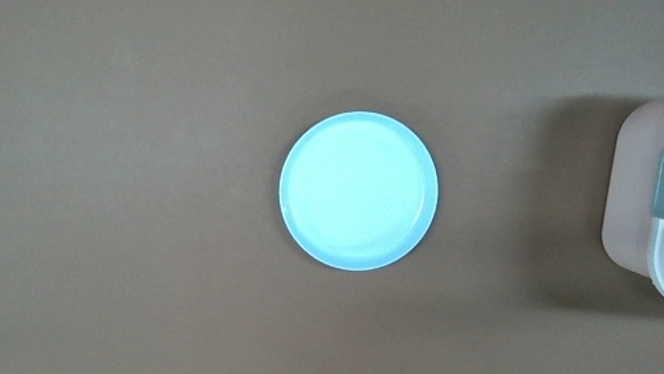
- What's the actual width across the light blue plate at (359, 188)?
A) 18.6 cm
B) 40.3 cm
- A)
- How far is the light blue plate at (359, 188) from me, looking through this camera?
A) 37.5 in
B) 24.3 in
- B)
